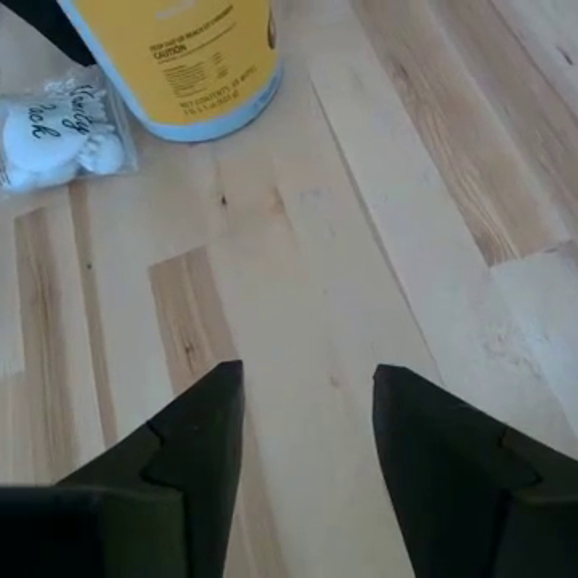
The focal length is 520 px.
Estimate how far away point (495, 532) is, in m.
0.061
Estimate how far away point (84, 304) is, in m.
0.317
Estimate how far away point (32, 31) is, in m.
0.427
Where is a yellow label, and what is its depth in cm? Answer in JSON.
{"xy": [188, 47], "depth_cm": 27.2}
